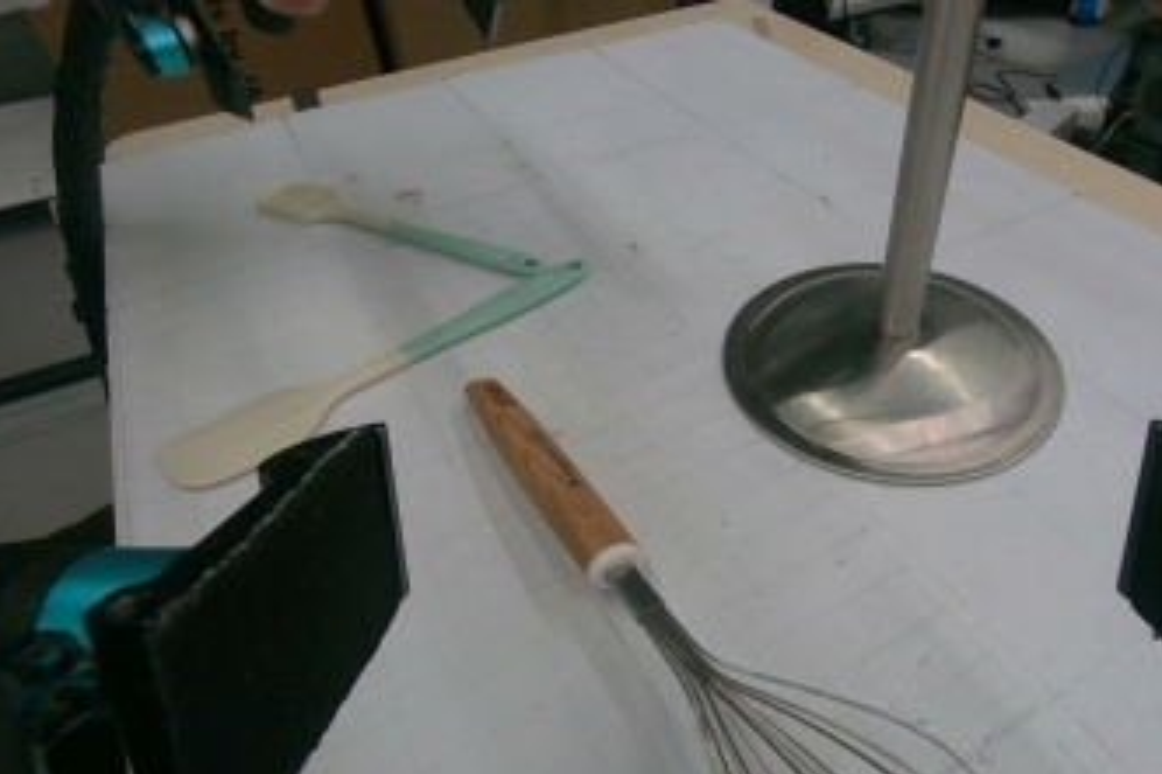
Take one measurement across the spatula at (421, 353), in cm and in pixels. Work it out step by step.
Physical span ≈ 20.5 cm
Edges: (166, 476), (586, 274)
Span in the image = √((586 - 166)² + (476 - 274)²) = 466 px
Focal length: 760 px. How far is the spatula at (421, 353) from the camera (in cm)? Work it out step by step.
Distance from the camera = focal length · physical span / span in the image = 760 · 20.5 / 466 = 33.4 cm
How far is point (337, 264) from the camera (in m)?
0.414
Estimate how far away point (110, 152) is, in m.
0.552
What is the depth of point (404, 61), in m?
1.722
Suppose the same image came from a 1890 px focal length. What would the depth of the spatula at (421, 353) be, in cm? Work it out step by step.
Distance from the camera = focal length · physical span / span in the image = 1890 · 20.5 / 466 = 83.1 cm
